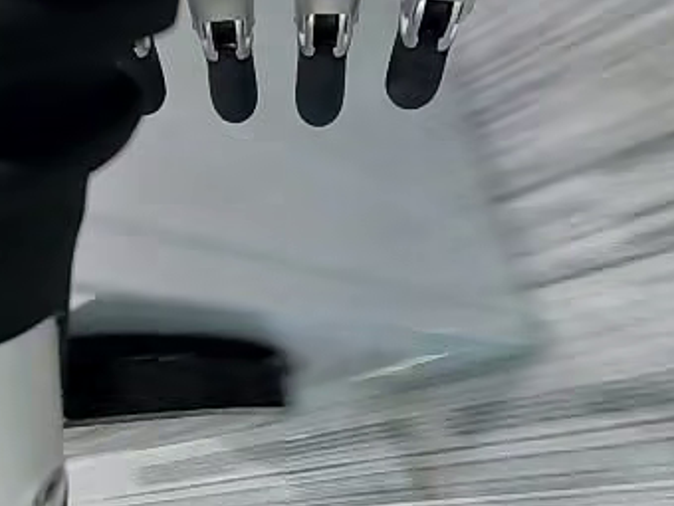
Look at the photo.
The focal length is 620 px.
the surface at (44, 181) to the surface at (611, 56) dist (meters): 0.672
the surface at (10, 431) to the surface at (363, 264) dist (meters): 0.393
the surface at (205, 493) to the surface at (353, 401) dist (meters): 0.279
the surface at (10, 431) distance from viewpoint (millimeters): 82
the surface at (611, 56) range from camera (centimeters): 64.2
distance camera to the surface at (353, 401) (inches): 29.3
